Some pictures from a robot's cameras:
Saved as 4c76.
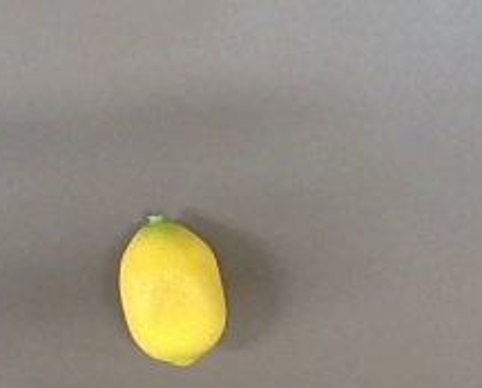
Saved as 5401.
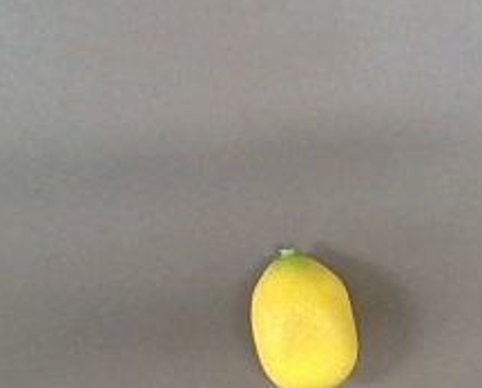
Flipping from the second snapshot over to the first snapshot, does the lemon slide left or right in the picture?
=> Left.
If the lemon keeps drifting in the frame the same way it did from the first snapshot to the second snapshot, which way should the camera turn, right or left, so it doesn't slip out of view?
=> Right.
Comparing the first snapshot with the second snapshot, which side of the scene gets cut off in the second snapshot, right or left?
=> Right.
